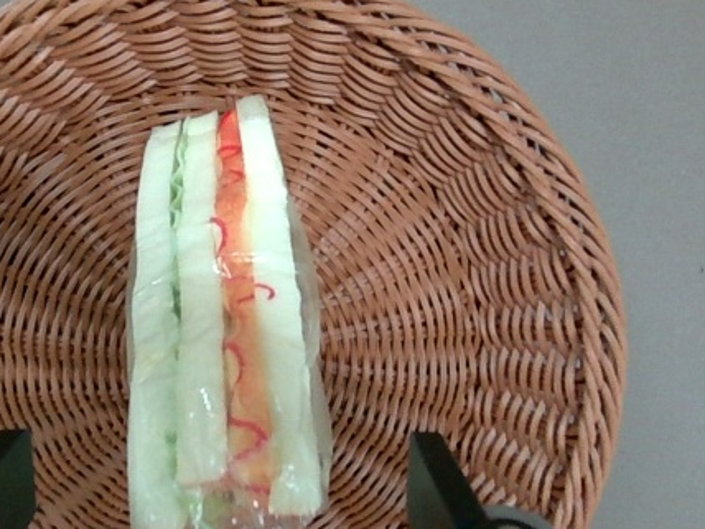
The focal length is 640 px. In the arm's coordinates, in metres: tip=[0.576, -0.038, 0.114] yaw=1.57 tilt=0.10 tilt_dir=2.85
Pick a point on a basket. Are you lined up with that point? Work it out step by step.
Basket: at (468, 213)
Going straight down, the gripper lands at: (225, 442)
Offset right in the picture ≈ 0.095 m
Offset up in the picture ≈ 0.054 m
Picture right, in the arm's axes = (cos(yaw), sin(yaw)) = (cos(1.57), sin(1.57)) = (0.001, 1.000)
Picture up, in the arm's axes = (-sin(yaw), cos(yaw)) = (-1.000, 0.001)
Move = offset right · picture right + offset up · picture up = 0.095 · (0.001, 1.000) + 0.054 · (-1.000, 0.001) = (-0.054, 0.095) m
Target = tip + move = (0.576, -0.038) + (-0.054, 0.095) = (0.522, 0.057) m
Distance to move = √((-0.054)² + 0.095²) = 0.109 m
Lined up (within 0.02 m)? 0.109 ≥ 0.02, so no
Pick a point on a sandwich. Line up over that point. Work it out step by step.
Sandwich: at (221, 343)
Going straight down, the gripper lands at: (225, 442)
Offset right in the picture ≈ -0.001 m
Offset up in the picture ≈ 0.024 m
Picture right, in the arm's axes = (cos(yaw), sin(yaw)) = (cos(1.57), sin(1.57)) = (0.001, 1.000)
Picture up, in the arm's axes = (-sin(yaw), cos(yaw)) = (-1.000, 0.001)
Move = offset right · picture right + offset up · picture up = -0.001 · (0.001, 1.000) + 0.024 · (-1.000, 0.001) = (-0.024, -0.001) m
Target = tip + move = (0.576, -0.038) + (-0.024, -0.001) = (0.552, -0.039) m
Distance to move = √((-0.024)² + (-0.001)²) = 0.024 m
Lined up before moving (within 0.02 m)? 0.024 ≥ 0.02, so no
